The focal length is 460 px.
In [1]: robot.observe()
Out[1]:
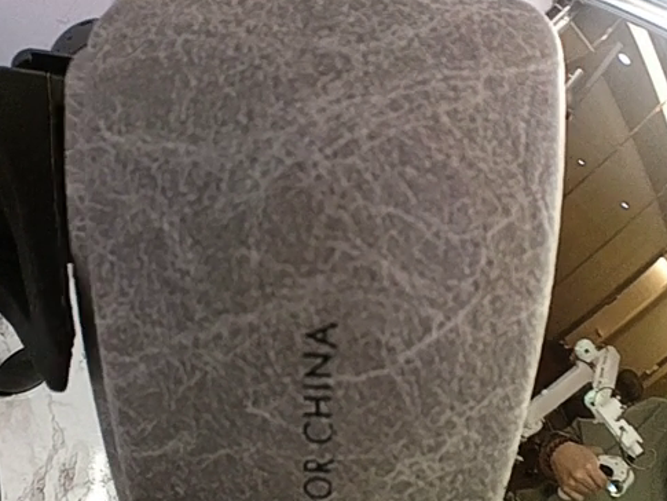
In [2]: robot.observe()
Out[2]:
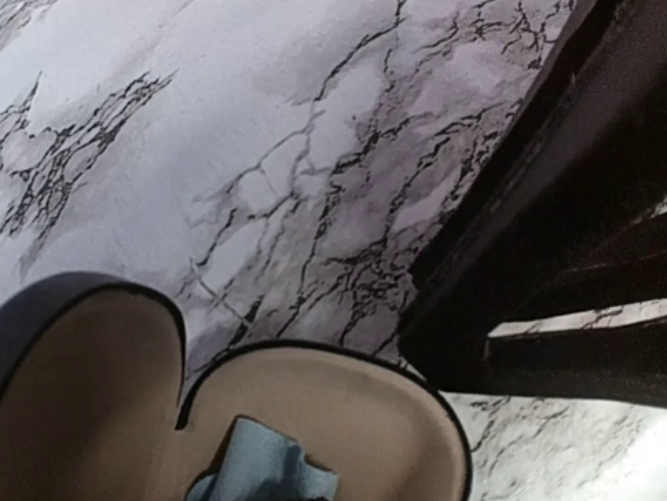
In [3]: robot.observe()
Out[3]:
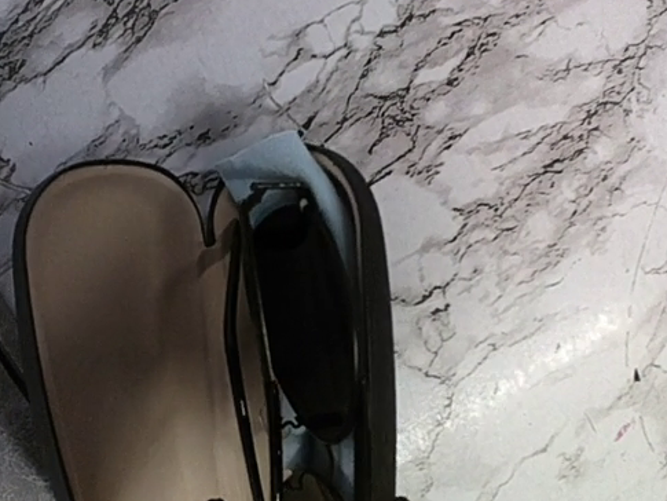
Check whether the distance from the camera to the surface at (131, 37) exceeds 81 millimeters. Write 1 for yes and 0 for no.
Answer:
1
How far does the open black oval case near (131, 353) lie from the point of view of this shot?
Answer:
~117 millimeters
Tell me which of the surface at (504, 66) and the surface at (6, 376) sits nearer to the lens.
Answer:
the surface at (6, 376)
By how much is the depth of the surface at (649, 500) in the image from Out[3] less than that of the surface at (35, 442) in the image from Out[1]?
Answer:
161 millimeters
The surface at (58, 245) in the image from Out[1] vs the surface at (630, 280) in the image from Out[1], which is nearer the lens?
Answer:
the surface at (58, 245) in the image from Out[1]
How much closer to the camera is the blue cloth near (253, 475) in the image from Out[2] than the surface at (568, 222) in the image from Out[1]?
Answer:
3710 millimeters
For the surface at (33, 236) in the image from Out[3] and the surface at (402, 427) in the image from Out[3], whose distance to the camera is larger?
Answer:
the surface at (402, 427) in the image from Out[3]
